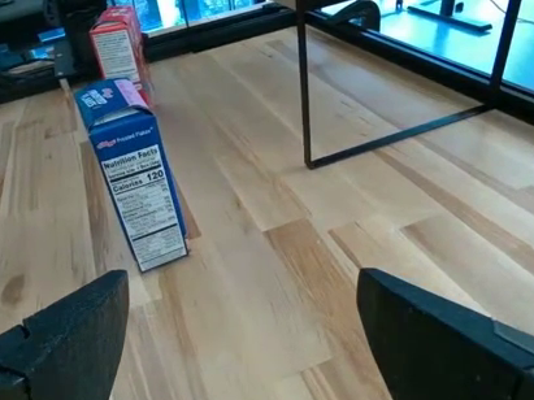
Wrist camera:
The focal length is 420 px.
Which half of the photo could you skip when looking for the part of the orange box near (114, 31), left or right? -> Right.
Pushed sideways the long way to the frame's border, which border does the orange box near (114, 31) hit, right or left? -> Right.
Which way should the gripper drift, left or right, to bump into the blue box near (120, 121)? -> Left.
